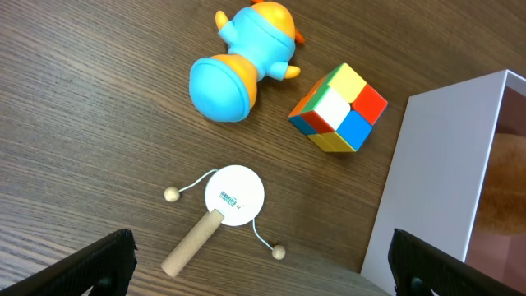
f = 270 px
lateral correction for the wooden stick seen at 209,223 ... left
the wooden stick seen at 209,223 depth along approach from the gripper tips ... 0.092 m
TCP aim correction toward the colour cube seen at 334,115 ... right by 0.055 m, up by 0.006 m
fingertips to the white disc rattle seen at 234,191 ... 0.128 m
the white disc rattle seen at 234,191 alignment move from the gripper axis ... left by 0.023 m, down by 0.057 m
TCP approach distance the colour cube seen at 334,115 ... 0.122 m
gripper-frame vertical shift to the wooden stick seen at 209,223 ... down by 0.073 m
